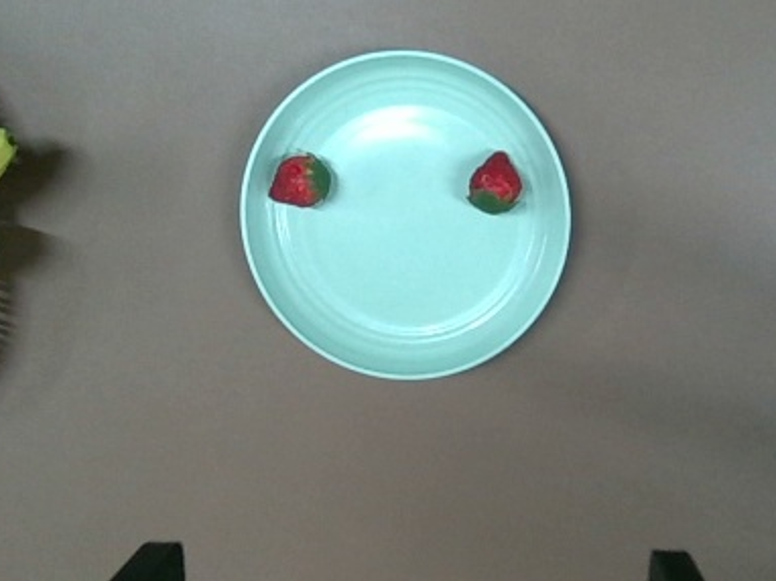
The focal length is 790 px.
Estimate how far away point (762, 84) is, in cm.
47.3
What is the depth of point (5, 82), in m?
0.487
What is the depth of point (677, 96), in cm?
47.6
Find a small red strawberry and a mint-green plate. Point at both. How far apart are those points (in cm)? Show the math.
Small red strawberry: pixel (494, 185), depth: about 46.0 cm
Mint-green plate: pixel (405, 283), depth: about 50.3 cm
Offset across the image: about 7.9 cm
Depth offset = 50.3 - 46.0 = 4.3 cm
Total distance = sqrt(offset across the image^2 + depth offset^2) = sqrt(7.9^2 + 4.3^2) = 9.0 cm
